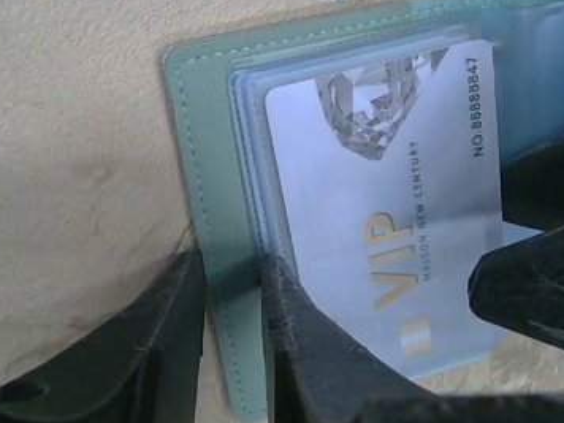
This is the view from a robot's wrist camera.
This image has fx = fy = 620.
[request] Where does the white credit card marked VIP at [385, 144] sit, left or right, with respect to the gripper?
[reply] right
[request] Estimate how much forward motion is left before the fingertips come level with the white credit card marked VIP. Answer in millimetres. A rough figure will do. Say it as you would aloud.
[reply] twenty-one millimetres
